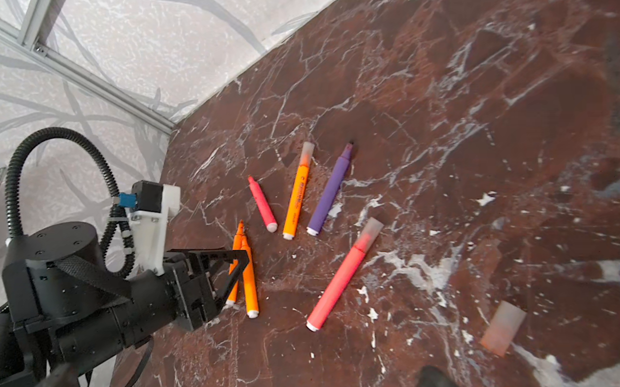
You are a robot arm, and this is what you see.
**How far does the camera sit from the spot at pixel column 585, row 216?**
Approx. 11.4 inches.

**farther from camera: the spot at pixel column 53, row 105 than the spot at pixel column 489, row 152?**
Yes.

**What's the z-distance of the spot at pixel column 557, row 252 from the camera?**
Approx. 11.5 inches.

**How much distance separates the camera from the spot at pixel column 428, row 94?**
Approx. 16.2 inches.

